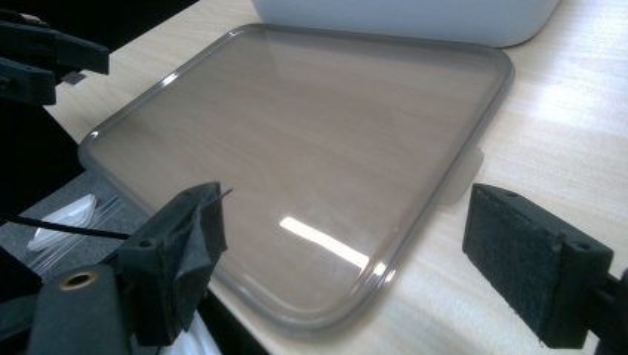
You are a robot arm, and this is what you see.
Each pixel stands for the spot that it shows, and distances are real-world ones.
The distance separating the spot at pixel (x=193, y=21) and the spot at pixel (x=255, y=200) is roughly 13.7 inches.
Going straight from the spot at pixel (x=304, y=156) to the spot at pixel (x=573, y=298) covers 6.6 inches.
The depth of the spot at pixel (x=99, y=123) exceeds that of the spot at pixel (x=486, y=204) by 9.4 inches.
Along the camera's viewing axis, the spot at pixel (x=252, y=89) is 11.2 inches out.
